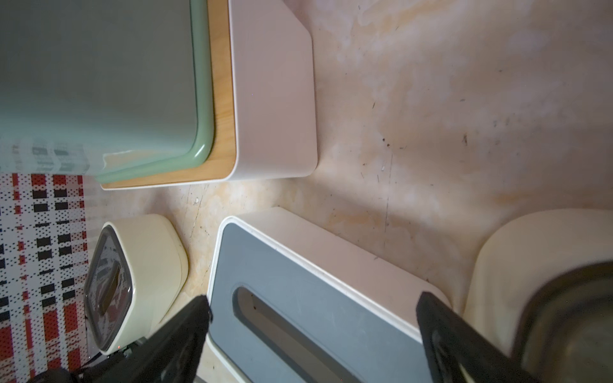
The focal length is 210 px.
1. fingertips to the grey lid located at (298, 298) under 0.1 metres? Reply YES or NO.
YES.
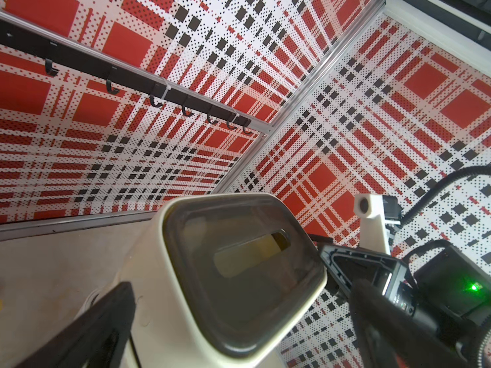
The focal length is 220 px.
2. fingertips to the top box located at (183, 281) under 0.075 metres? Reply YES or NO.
YES.
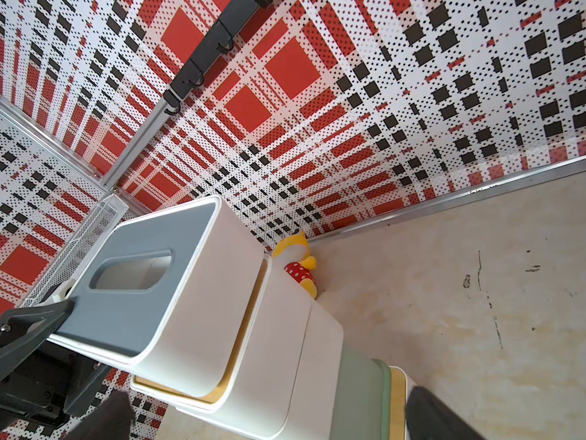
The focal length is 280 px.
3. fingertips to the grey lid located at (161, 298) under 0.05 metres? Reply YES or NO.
NO.
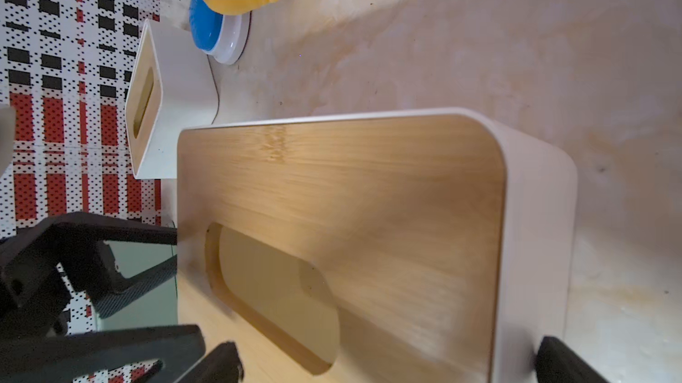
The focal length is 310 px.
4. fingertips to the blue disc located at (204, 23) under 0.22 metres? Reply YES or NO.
NO.
